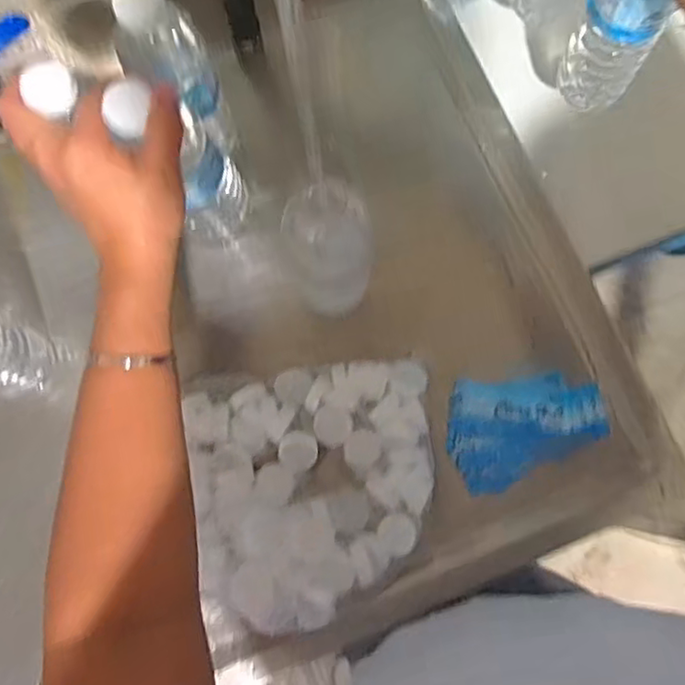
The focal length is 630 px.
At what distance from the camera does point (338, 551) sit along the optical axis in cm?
49.6

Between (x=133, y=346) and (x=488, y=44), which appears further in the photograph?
(x=488, y=44)

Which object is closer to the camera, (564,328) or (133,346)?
(133,346)

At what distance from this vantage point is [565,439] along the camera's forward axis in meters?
0.533

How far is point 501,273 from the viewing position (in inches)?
22.36

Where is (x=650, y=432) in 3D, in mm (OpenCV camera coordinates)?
(271, 78, 550)

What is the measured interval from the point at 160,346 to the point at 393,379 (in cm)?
20.5

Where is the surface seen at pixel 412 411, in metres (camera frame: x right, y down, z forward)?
(0.059, 0.056, 0.524)

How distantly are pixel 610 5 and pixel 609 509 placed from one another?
1.291 feet

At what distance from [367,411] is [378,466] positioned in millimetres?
45

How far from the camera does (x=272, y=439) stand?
52.9 centimetres

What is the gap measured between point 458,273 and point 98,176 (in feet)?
1.081

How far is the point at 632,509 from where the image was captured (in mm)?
533

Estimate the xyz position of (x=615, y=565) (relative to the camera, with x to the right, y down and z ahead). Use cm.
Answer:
(59.2, 47.8, 136.8)

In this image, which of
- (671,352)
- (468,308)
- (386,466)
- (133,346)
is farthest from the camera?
(671,352)

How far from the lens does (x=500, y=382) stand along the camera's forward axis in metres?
0.546

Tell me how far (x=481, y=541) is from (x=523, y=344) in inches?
6.67

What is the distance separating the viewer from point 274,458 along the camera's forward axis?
532 millimetres

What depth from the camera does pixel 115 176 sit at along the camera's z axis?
1.222 ft

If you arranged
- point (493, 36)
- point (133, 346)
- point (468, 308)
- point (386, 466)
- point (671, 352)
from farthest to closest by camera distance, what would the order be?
point (671, 352) → point (493, 36) → point (468, 308) → point (386, 466) → point (133, 346)

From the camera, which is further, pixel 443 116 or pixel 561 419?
pixel 443 116

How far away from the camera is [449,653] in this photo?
439mm

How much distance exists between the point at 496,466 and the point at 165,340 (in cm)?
29.4
